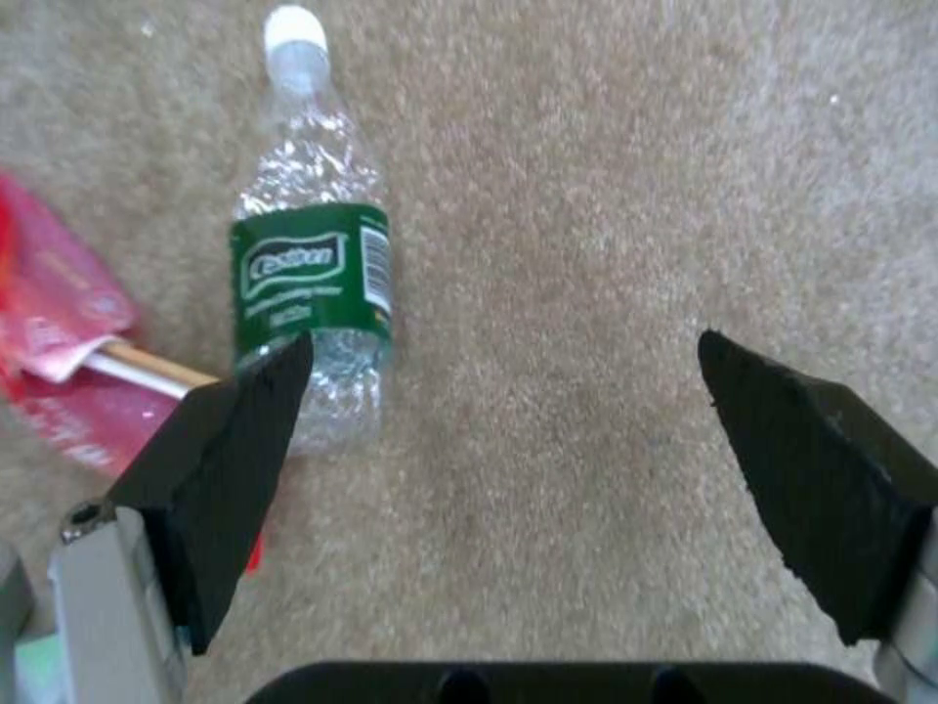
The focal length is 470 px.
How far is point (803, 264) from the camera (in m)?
0.249
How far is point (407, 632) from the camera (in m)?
0.203
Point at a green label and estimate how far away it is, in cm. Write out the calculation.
Position in the image: (311, 267)
Edges: (233, 286), (389, 268)
Apparent size = √((389 - 233)² + (286 - 268)²) = 157 px
Physical size ≈ 6.7 cm
Depth = focal length × physical size / apparent size = 470 × 6.7 / 157 = 20.1 cm
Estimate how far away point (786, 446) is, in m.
0.094
